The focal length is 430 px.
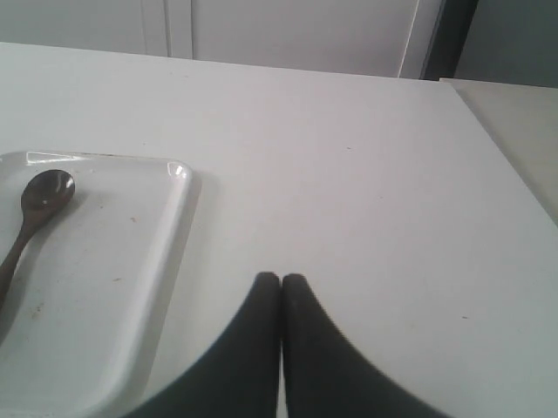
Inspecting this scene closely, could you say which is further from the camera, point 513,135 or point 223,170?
point 513,135

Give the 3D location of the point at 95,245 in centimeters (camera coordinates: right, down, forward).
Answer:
(-15.0, 4.6, 35.6)

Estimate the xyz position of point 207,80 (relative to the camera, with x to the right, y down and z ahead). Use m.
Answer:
(-0.110, -0.168, 0.666)

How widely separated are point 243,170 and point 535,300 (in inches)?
11.57

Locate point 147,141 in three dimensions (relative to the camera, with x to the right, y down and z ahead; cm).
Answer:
(-15.1, -5.6, 50.2)

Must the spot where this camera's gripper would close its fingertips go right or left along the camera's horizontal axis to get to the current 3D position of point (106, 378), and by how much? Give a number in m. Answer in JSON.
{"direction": "left", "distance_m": 0.104}

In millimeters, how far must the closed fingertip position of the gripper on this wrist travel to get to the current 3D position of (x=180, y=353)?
190

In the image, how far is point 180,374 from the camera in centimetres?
6.7

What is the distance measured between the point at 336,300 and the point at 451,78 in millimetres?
576

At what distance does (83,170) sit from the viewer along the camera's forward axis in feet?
1.448

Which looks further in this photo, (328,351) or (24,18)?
(24,18)

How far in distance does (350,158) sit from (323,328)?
1.438ft

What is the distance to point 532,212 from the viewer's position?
449 millimetres

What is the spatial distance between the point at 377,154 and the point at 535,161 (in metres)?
0.203

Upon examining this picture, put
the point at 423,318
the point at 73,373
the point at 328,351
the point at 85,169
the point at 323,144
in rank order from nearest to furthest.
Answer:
the point at 328,351 → the point at 73,373 → the point at 423,318 → the point at 85,169 → the point at 323,144

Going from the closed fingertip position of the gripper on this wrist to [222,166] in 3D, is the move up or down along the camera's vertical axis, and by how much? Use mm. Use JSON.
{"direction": "up", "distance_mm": 57}

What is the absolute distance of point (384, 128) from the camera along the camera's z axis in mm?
581

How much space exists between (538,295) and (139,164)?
39.0 cm

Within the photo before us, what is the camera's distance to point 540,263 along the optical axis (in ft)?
1.248

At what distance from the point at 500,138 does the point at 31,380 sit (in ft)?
1.927

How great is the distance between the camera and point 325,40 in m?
0.818

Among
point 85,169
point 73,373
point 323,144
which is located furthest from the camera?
point 323,144

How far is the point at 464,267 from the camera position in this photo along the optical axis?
36.9 cm

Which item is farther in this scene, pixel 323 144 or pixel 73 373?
pixel 323 144

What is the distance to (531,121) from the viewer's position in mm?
641

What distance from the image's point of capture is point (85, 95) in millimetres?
587

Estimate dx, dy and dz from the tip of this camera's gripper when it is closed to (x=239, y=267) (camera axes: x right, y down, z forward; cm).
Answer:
(-3.1, 3.2, 23.0)
